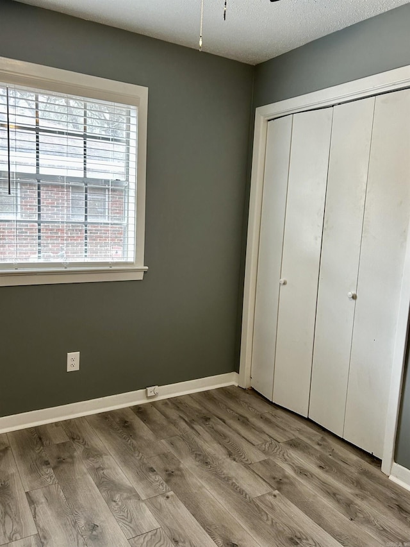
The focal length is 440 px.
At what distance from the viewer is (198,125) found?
9.96 feet

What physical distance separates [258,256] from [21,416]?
1904 mm

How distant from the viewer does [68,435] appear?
261 centimetres

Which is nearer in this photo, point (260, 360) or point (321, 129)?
point (321, 129)

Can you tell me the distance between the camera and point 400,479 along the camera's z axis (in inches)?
90.5

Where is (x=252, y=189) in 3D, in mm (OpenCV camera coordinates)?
(351, -617, 3242)

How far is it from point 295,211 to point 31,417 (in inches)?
83.3

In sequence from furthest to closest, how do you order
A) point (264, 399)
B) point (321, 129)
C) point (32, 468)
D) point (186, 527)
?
point (264, 399) > point (321, 129) > point (32, 468) > point (186, 527)

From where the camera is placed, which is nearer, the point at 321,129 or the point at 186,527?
the point at 186,527

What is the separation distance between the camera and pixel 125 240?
2.90 meters

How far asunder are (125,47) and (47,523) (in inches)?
102

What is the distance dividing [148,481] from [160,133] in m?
2.07

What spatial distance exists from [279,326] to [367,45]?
1804 millimetres

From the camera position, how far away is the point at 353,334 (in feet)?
8.54

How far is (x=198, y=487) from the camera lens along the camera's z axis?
2.19 m

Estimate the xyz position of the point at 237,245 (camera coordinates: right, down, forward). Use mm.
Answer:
(247, -216, 3375)

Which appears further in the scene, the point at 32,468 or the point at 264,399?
the point at 264,399

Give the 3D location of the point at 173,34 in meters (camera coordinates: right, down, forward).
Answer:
(-0.19, -1.47, 2.73)

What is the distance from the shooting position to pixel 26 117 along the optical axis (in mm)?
2477

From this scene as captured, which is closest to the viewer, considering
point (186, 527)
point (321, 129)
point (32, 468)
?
point (186, 527)

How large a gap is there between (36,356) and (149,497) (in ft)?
3.64

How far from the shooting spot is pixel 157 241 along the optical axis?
299 centimetres

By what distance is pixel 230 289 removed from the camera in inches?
133
